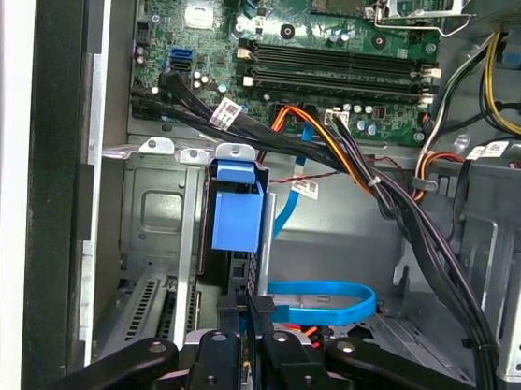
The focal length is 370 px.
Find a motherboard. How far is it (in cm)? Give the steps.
Position in the image: (264, 22)
Edges: (137, 17), (439, 44)
Apparent size = √((439 − 137)² + (44 − 17)²) = 303 px
Physical size ≈ 24.5 cm
Distance = focal length × physical size ÷ apparent size = 370 × 24.5 ÷ 303 = 29.9 cm
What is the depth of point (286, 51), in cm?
29.2
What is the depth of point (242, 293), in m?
0.172
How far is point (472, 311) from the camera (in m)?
0.205
